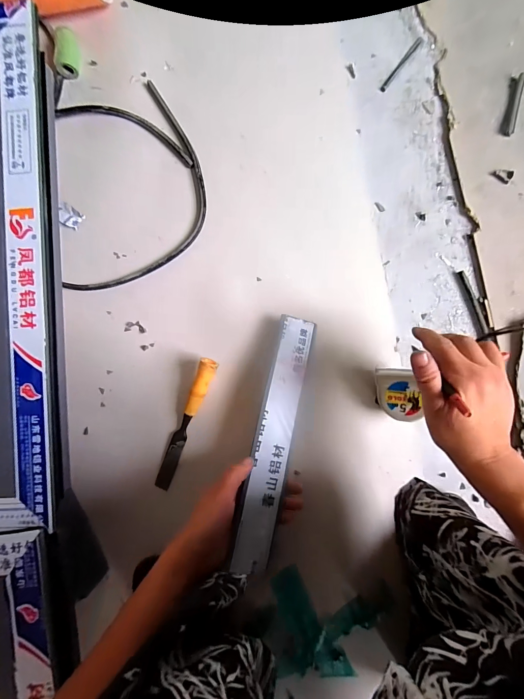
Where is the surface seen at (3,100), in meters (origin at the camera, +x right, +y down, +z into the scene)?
(-0.281, -0.271, 0.366)

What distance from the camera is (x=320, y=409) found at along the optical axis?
18.60 inches

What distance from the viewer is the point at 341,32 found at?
1.611 feet

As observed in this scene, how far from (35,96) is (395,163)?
0.45 meters

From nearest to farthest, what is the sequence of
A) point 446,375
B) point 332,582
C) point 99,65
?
point 446,375 → point 332,582 → point 99,65

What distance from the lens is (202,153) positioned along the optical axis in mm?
482

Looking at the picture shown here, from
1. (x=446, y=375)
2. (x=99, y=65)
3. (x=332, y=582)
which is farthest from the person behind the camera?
(x=99, y=65)

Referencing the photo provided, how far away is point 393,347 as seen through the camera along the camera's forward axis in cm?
46.5

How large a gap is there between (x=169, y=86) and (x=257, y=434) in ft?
1.70

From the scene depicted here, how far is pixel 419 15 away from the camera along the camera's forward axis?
0.49 meters

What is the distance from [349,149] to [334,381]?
1.095ft

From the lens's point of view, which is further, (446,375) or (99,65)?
(99,65)

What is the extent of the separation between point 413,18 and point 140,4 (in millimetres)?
409

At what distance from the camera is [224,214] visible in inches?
18.96

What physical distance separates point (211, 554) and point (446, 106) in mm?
655

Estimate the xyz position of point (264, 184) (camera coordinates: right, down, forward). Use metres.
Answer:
(0.003, -0.238, 0.487)

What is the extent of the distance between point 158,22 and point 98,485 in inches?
27.43

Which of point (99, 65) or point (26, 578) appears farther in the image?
point (99, 65)

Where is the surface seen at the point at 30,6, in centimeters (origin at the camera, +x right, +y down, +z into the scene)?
(-25.5, -37.7, 36.9)

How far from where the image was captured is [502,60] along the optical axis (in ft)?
1.56

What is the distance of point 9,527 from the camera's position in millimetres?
351

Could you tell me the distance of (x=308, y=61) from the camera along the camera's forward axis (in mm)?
495

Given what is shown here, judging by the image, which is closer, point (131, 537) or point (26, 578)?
point (26, 578)
